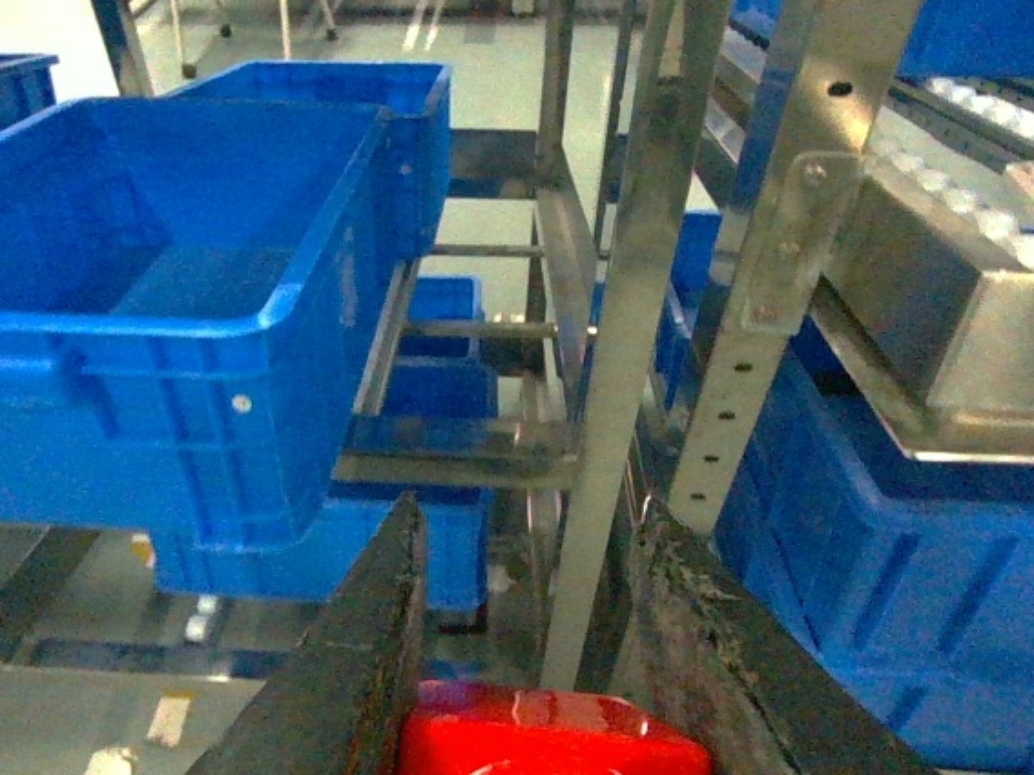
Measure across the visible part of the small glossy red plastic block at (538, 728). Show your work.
Physical span ≈ 3.1 cm
Opposite edges: (405, 728), (670, 728)
Span in the image = 670 − 405 = 265 px
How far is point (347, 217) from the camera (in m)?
0.517
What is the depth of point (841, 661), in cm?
57.8
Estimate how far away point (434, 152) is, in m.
0.874
